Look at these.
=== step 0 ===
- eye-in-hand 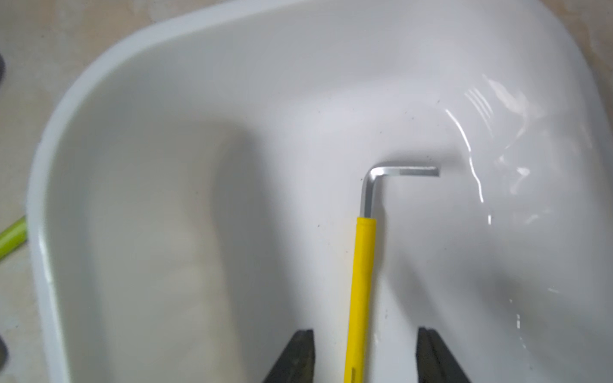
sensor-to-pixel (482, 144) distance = 11.9cm
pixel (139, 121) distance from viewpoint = 10.2cm
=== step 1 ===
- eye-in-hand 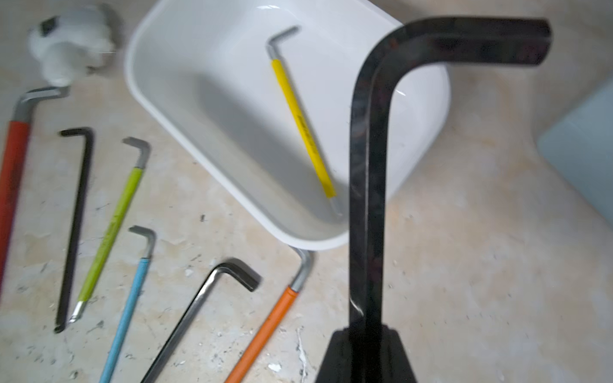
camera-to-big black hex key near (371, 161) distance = 7.4cm
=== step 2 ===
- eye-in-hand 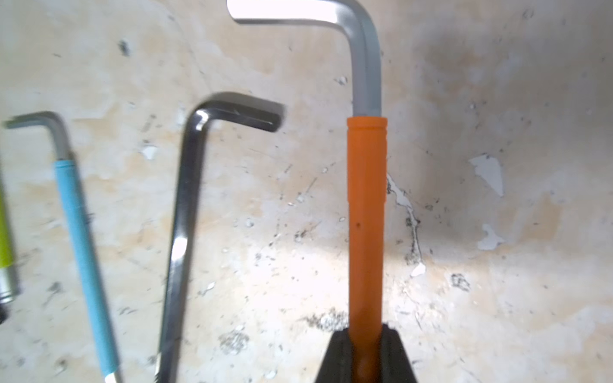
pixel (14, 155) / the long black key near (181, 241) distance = 9.3cm
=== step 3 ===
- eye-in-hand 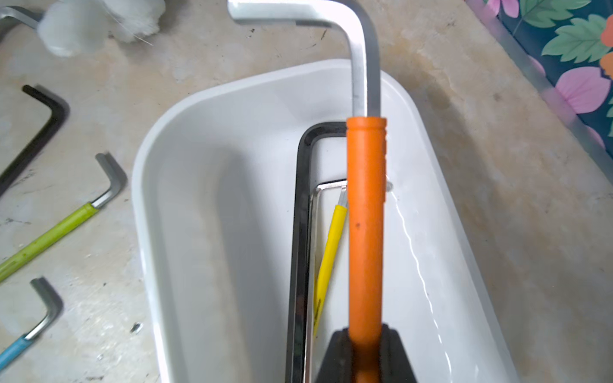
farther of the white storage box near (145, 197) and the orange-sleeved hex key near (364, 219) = the white storage box
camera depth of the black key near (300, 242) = 21.1cm
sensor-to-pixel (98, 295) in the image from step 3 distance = 22.4cm
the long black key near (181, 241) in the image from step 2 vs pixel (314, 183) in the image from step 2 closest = pixel (314, 183) in the image from step 2
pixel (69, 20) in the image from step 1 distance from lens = 32.6cm
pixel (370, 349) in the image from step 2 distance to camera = 8.1cm
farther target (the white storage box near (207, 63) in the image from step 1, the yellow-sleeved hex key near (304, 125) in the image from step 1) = the white storage box
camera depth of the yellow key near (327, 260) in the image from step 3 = 20.8cm
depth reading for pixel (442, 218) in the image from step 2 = 12.4cm
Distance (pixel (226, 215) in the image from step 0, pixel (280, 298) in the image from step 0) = 4.6cm
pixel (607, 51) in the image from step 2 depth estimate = 9.7cm
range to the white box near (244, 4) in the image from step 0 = 8.4cm
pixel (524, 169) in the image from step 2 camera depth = 11.2cm
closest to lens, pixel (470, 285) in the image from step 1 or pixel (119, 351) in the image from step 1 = pixel (470, 285) in the image from step 1
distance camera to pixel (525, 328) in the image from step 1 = 19.7cm
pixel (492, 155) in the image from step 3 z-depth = 22.9cm
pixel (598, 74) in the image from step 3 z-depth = 20.8cm
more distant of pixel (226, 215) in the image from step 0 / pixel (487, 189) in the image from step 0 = pixel (226, 215) in the image from step 0
